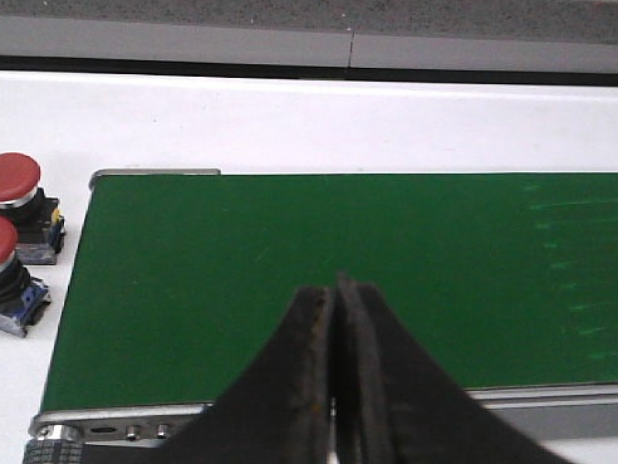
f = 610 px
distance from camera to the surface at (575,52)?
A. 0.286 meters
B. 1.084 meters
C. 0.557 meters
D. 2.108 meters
C. 0.557 meters

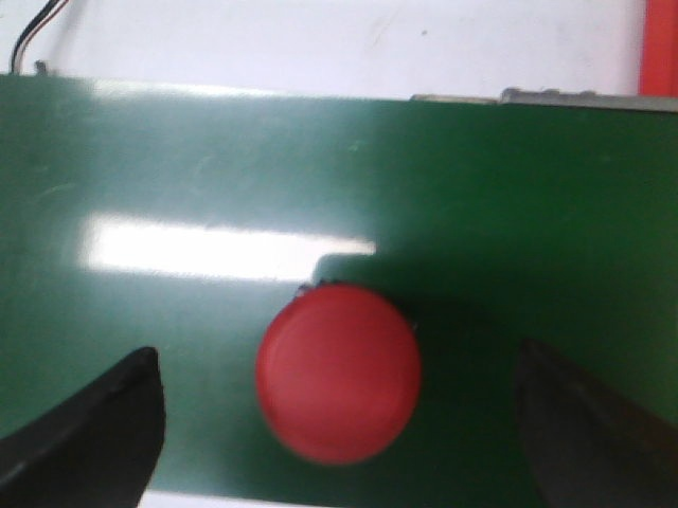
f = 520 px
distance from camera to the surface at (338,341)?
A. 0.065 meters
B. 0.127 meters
B. 0.127 meters

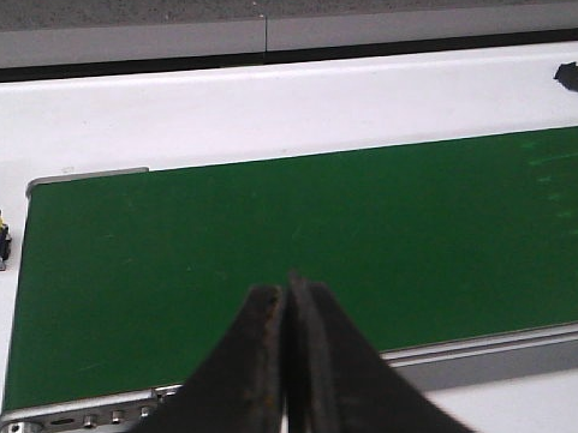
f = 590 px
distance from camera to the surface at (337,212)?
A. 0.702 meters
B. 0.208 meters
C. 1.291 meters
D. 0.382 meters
D. 0.382 meters

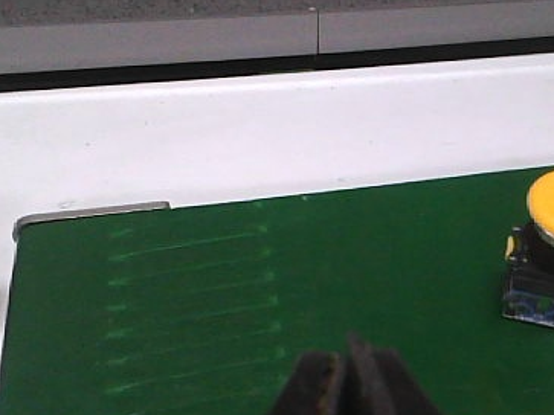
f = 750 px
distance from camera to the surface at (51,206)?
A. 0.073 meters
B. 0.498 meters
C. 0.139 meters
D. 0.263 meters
B. 0.498 meters

